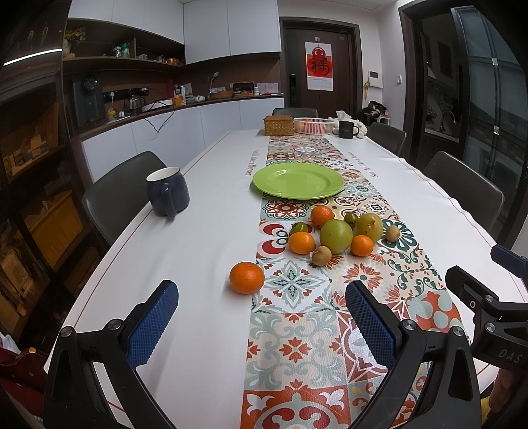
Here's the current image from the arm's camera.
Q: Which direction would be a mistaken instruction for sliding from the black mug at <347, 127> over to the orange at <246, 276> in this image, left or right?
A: right
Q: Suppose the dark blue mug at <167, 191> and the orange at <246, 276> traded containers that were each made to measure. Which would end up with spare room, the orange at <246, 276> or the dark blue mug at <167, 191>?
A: the orange
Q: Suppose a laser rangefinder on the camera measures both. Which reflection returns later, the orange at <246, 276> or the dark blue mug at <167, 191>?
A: the dark blue mug
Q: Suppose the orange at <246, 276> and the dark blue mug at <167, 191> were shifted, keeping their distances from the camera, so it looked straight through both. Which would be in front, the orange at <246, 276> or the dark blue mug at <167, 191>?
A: the orange
